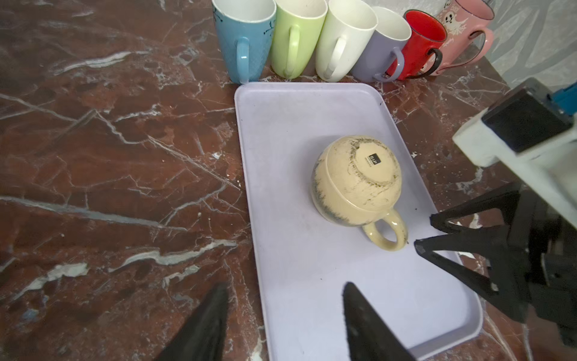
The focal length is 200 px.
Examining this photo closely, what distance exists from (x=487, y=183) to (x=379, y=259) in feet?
0.910

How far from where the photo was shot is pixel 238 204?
0.259m

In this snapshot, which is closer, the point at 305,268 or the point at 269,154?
the point at 305,268

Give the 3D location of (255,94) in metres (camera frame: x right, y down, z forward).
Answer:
(-0.052, -0.131, 0.334)

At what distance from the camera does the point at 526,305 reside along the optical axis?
0.141 m

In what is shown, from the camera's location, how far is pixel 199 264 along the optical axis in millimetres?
224

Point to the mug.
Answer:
(355, 178)

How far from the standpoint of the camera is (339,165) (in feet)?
0.694

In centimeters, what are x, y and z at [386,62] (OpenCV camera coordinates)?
(18.0, -19.8, 36.5)

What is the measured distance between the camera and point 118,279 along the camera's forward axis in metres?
0.204

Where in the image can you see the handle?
(387, 231)

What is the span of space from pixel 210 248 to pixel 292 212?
0.106 meters

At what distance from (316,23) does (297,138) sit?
0.151 m

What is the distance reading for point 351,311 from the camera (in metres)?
0.080

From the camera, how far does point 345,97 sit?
374 mm

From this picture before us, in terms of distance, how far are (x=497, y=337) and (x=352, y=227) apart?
219 mm

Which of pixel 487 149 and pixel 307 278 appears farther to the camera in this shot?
pixel 307 278

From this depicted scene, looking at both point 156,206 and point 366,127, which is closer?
point 156,206

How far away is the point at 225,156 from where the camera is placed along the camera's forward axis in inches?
11.10
